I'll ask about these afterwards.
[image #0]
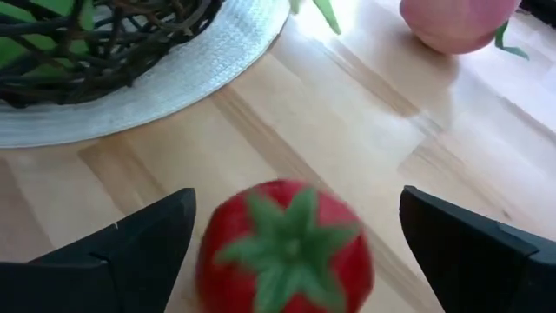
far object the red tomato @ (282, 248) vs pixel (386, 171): pixel (386, 171)
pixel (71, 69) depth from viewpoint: 15.7 cm
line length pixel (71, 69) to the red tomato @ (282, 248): 15.2 cm
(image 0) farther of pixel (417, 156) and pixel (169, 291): pixel (417, 156)
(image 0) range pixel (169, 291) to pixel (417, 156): 17.5 cm
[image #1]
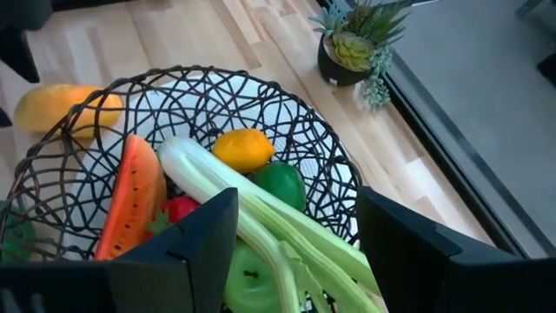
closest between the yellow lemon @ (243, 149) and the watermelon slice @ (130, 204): the watermelon slice
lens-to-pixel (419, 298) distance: 6.9 cm
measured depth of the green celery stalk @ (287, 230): 24.7 cm
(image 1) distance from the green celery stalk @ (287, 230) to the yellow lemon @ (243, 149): 12.5 cm
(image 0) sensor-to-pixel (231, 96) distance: 19.6 cm
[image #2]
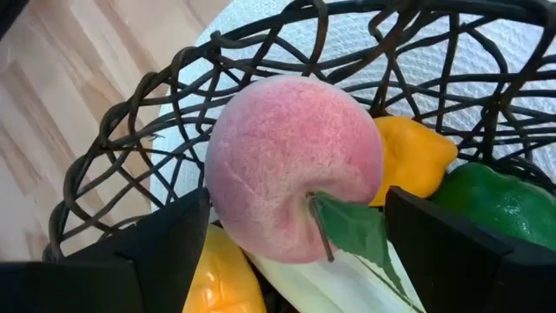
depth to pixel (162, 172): 24.4 cm
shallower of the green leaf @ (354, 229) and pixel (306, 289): the green leaf @ (354, 229)
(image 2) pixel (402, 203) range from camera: 9.3 cm
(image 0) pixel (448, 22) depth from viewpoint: 20.3 cm
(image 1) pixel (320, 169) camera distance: 39.6 cm
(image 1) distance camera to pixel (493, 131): 184.7 cm
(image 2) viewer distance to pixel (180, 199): 9.4 cm
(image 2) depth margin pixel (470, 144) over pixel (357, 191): 4.7 cm
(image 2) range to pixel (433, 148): 13.1 cm
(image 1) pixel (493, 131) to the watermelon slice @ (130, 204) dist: 223.0 cm
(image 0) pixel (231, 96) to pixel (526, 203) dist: 21.7 cm
